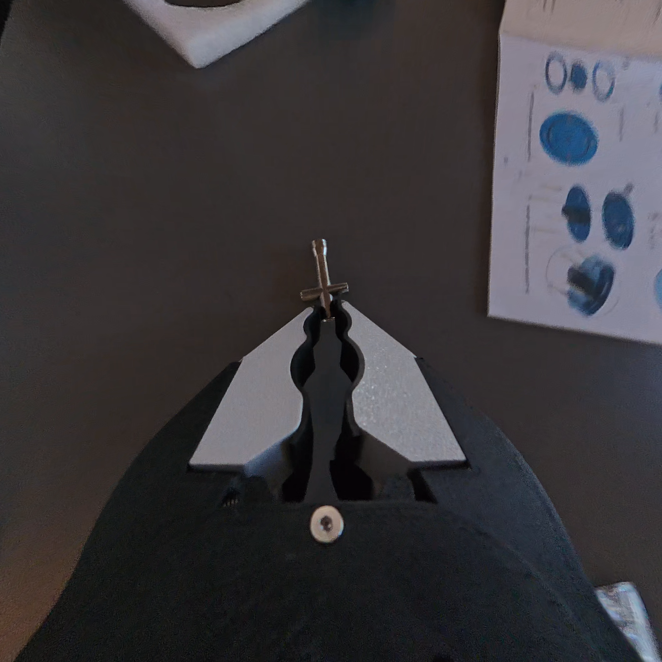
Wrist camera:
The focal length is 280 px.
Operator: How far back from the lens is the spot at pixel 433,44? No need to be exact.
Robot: It's 8in away.
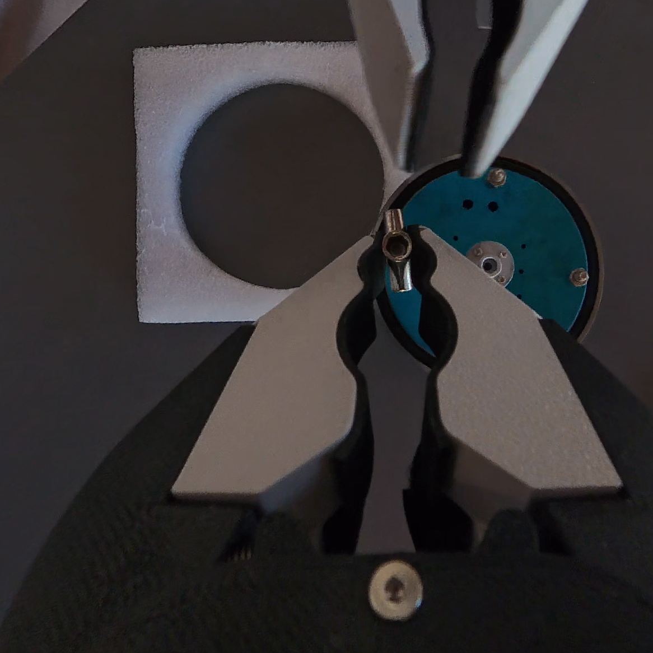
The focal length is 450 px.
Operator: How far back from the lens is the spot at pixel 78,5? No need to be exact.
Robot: It's 10in away.
